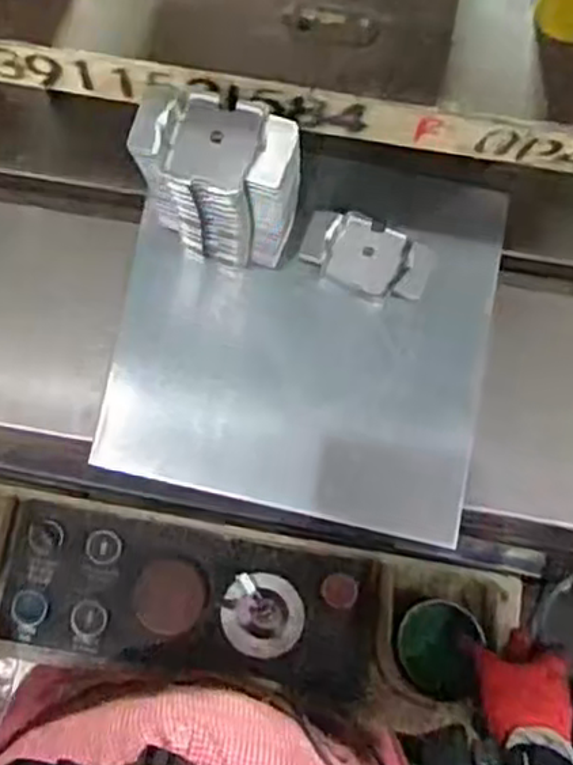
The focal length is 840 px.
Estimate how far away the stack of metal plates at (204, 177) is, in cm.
53.4
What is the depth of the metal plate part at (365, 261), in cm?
60.7
